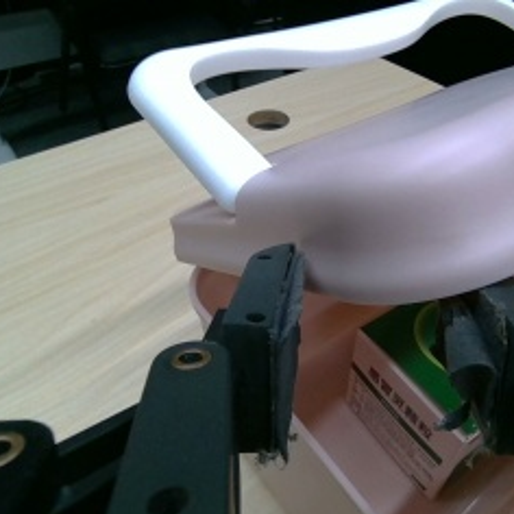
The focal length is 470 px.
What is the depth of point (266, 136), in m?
0.529
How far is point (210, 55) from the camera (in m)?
0.198
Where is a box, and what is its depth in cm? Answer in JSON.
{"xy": [401, 397], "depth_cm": 23.6}
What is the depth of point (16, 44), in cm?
139.2
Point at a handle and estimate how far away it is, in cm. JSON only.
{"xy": [362, 38], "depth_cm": 23.0}
